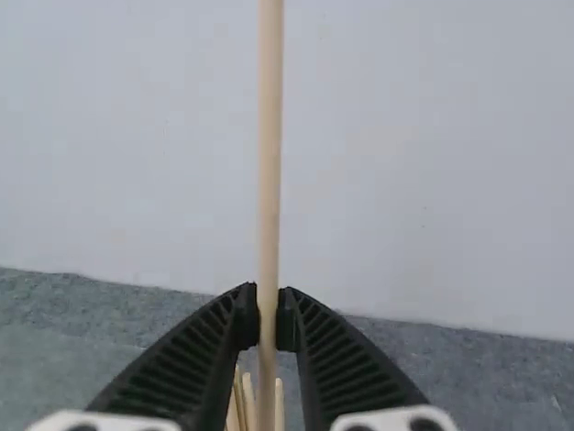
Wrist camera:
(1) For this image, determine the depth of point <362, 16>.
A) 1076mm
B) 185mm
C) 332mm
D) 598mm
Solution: C) 332mm
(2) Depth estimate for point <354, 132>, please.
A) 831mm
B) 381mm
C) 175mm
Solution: B) 381mm
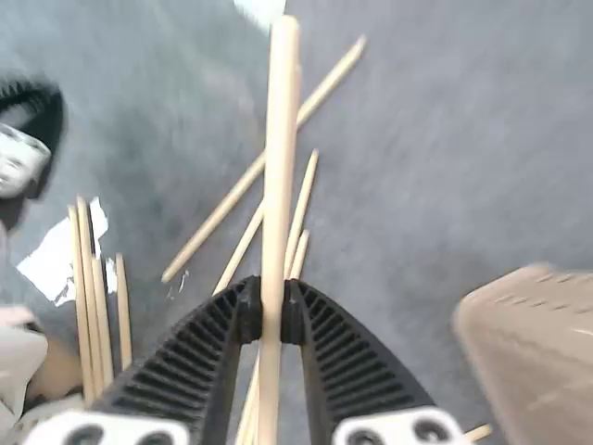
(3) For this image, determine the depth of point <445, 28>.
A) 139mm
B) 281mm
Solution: B) 281mm
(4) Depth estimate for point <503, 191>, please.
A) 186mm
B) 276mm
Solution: B) 276mm
